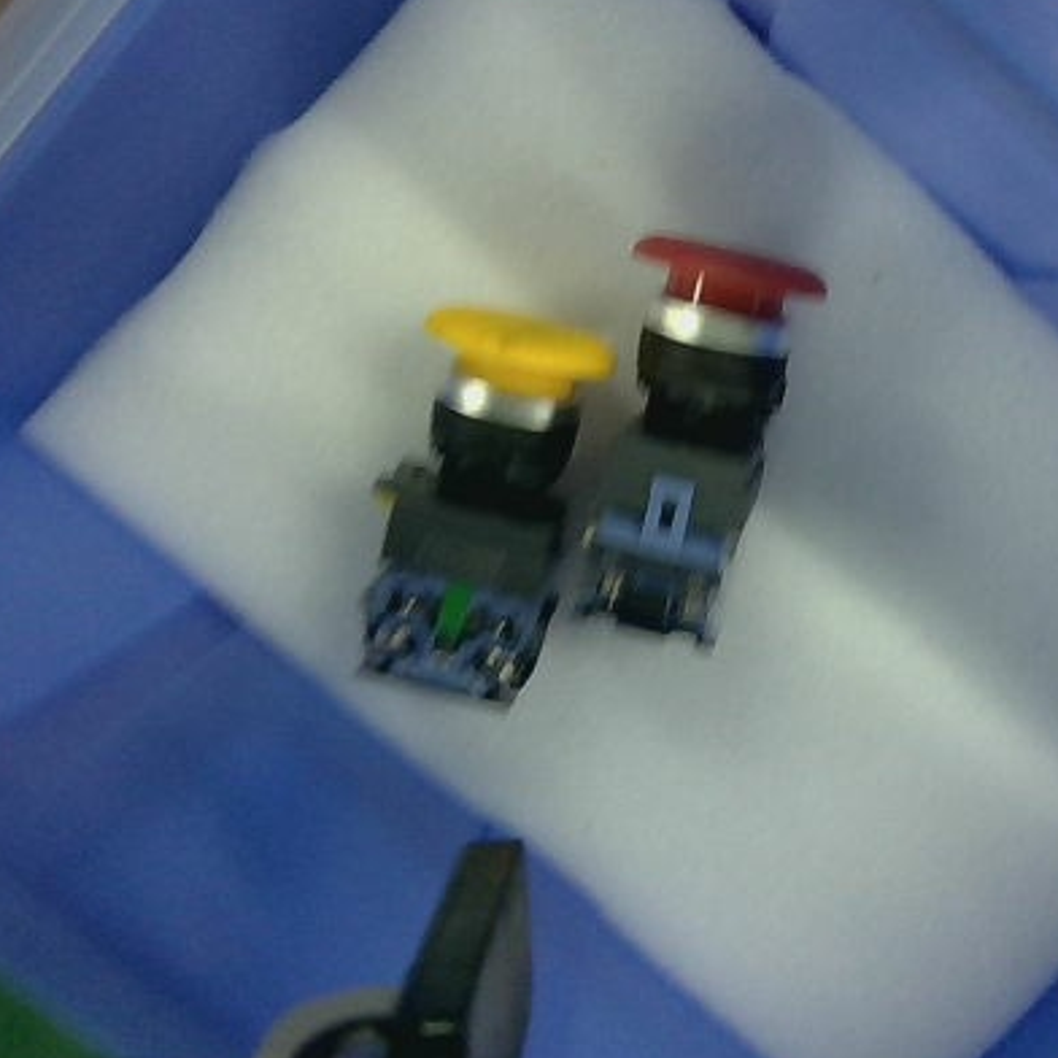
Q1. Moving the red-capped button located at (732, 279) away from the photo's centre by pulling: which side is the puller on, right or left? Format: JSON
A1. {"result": "right"}

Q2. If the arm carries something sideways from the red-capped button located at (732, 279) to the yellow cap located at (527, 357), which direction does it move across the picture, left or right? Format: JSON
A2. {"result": "left"}

